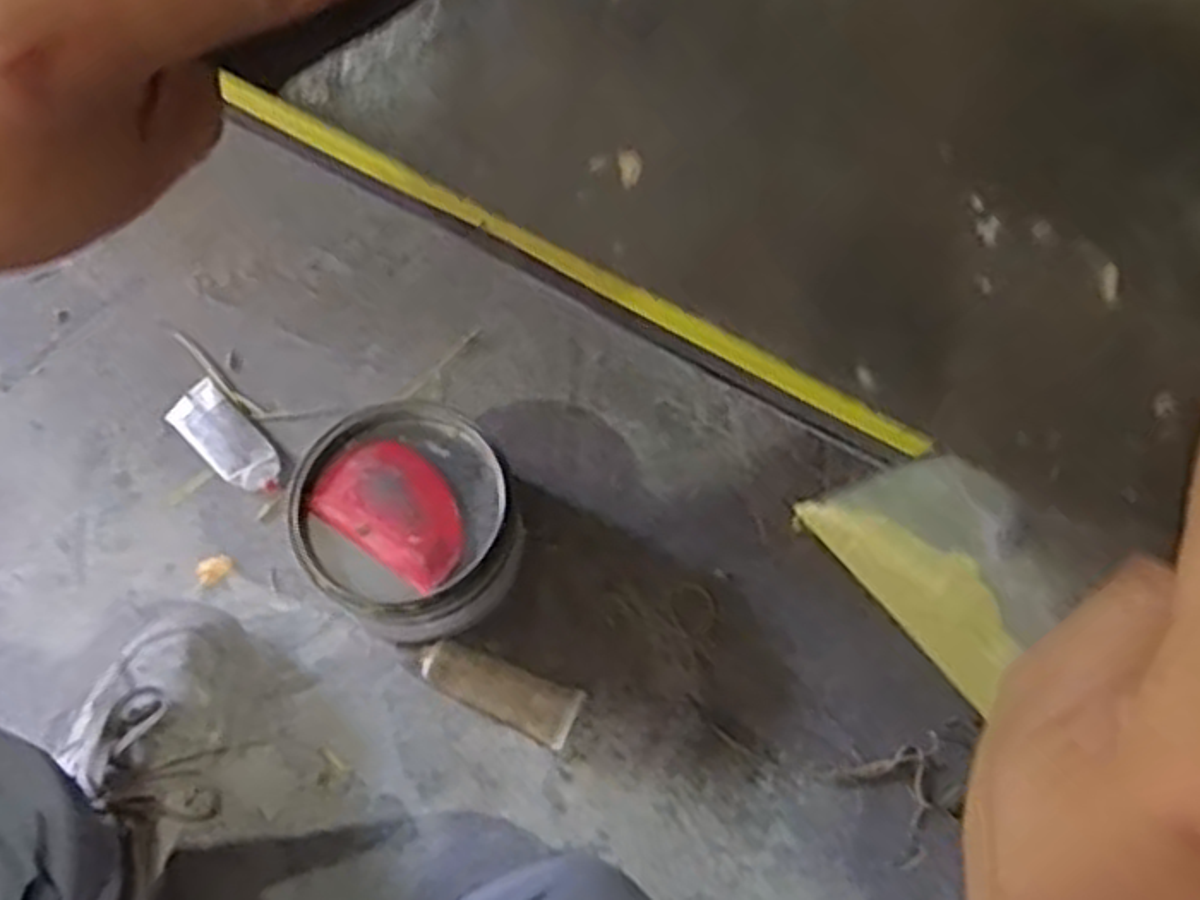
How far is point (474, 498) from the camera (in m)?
0.732
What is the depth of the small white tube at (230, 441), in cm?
86.0
